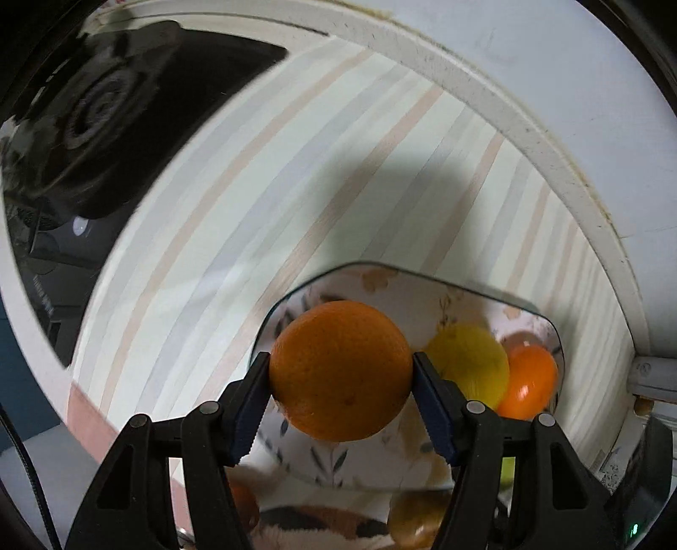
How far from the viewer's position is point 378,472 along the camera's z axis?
15.8cm

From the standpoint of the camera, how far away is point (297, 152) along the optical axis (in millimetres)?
181

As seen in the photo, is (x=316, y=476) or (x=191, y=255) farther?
(x=191, y=255)

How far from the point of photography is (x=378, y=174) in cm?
18.7

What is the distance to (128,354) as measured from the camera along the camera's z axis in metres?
0.158

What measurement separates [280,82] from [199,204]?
0.454 ft

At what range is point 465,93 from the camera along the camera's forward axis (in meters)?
0.188

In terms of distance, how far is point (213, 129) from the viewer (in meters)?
0.173

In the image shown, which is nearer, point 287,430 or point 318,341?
point 318,341

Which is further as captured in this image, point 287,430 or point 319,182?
point 319,182

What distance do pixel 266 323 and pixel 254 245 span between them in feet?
0.201

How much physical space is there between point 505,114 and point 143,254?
0.359 metres

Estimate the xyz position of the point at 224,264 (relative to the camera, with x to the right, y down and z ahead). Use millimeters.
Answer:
(-83, -17, 172)

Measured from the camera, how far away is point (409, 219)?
7.42 inches

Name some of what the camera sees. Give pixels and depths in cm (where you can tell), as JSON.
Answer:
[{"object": "floral plate", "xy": [381, 279], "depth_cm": 16.0}, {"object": "black stovetop", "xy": [105, 127]}]

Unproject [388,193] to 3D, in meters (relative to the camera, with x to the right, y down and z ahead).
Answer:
(0.037, -0.072, 0.187)

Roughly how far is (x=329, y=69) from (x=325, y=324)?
0.245m

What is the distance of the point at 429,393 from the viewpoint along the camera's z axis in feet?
0.269
